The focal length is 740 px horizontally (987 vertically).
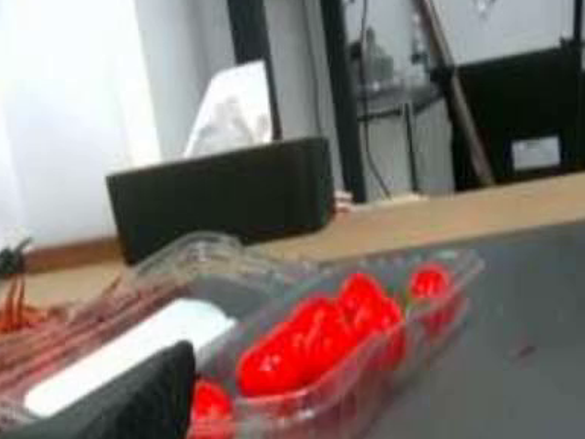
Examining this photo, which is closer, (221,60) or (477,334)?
(477,334)

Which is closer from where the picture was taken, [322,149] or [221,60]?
[322,149]

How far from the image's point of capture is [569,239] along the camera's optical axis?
1.771 ft

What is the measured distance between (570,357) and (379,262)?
11.12 inches

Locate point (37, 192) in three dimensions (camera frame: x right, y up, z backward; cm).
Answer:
(-30.2, 2.0, -98.3)

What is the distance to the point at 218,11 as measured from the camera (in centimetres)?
114.8

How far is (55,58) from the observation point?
94.5 cm

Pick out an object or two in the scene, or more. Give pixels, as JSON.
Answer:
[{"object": "opened clear plastic clamshell box", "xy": [157, 319]}]

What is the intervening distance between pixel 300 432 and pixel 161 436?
0.169m

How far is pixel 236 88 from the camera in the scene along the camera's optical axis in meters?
0.869

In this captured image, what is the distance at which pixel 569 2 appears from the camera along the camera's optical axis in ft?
8.492

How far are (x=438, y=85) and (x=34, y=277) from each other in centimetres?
194.9

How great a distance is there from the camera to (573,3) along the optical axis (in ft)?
8.450

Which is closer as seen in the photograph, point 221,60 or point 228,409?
point 228,409

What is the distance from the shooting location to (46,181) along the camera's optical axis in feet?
3.203

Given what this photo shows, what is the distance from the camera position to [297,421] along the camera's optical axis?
271 millimetres

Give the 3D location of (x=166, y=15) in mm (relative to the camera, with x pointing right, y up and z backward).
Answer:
(-151, 190, -1013)
